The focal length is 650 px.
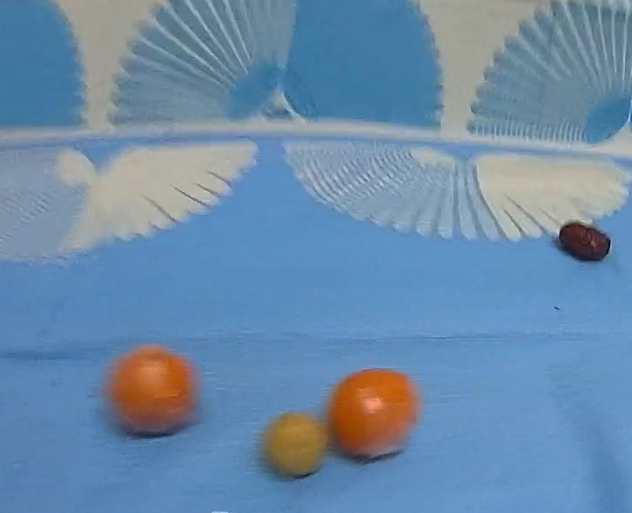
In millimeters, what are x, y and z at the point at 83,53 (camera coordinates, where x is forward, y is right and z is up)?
(524, -207, 180)

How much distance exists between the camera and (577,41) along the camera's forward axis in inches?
19.93

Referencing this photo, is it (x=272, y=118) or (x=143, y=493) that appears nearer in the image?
(x=143, y=493)

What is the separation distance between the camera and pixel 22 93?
531mm

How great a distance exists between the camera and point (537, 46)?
0.511m

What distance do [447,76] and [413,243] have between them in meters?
0.193

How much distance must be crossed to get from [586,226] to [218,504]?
277 mm

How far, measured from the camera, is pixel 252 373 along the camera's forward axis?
306mm

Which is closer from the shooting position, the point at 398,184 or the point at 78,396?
the point at 78,396

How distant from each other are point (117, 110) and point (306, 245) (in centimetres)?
24.4

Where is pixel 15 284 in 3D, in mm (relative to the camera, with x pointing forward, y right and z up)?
(403, -202, -11)

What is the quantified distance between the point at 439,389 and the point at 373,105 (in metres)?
0.312

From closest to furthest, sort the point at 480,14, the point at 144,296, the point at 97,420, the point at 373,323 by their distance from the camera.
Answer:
the point at 97,420, the point at 373,323, the point at 144,296, the point at 480,14

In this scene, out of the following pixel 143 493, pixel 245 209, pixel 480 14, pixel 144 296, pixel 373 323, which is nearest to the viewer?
pixel 143 493

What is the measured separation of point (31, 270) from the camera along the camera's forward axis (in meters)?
0.415

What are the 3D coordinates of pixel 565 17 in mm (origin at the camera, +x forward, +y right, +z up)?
(500, 199, 211)

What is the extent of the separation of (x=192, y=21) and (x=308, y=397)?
1.188ft

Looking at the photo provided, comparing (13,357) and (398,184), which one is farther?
(398,184)

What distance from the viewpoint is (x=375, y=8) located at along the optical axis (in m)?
0.510

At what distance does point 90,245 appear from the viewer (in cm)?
43.6

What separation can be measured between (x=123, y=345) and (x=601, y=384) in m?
0.243

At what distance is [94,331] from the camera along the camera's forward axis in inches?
13.70

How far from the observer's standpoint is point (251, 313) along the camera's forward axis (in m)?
0.351
